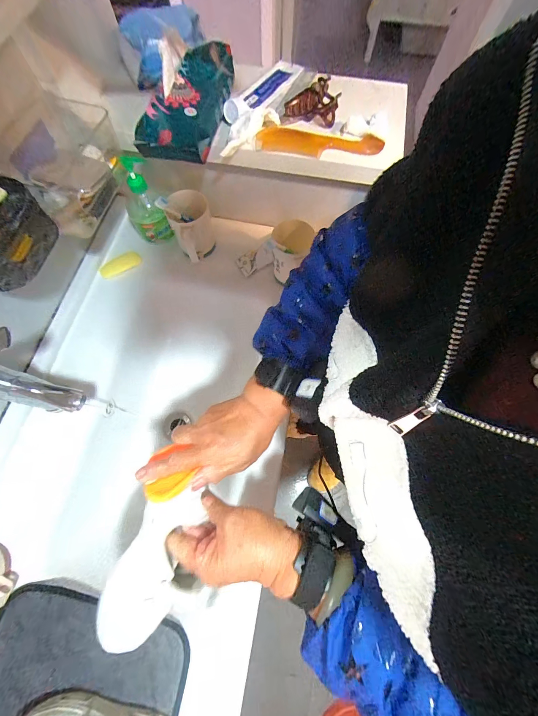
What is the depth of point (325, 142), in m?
0.460
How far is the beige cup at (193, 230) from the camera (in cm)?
55.7
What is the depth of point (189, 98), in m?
0.408
